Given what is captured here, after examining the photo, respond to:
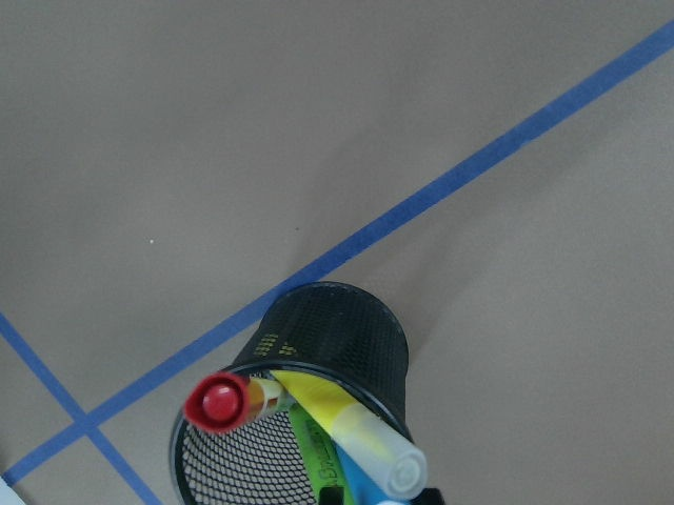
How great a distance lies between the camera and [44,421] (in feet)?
0.972

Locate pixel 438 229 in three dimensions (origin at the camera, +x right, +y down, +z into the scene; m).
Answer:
(0.050, -0.010, 0.238)

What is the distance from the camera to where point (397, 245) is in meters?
0.243

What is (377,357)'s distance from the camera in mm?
197

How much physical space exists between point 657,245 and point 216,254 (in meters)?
0.216

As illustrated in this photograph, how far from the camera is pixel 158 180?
25.1 centimetres

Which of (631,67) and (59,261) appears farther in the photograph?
(59,261)

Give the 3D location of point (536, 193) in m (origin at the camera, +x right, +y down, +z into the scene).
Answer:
(0.094, -0.027, 0.228)

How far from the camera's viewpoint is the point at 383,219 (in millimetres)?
241

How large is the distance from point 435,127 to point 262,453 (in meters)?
0.170

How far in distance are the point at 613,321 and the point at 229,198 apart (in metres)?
0.200

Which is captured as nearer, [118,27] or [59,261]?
[118,27]

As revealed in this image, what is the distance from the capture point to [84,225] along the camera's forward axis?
26.2cm

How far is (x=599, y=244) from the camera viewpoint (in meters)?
0.230

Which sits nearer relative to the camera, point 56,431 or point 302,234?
point 302,234

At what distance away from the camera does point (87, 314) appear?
27.5 centimetres

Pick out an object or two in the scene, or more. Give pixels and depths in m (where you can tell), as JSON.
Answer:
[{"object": "black mesh cup", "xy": [337, 327]}, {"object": "yellow pen", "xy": [348, 426], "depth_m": 0.154}, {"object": "blue pen", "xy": [363, 487], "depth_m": 0.157}, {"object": "red-capped pen", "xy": [223, 402], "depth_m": 0.131}, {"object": "lime green pen", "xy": [314, 447], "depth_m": 0.179}]

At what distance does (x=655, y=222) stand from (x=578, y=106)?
65 mm
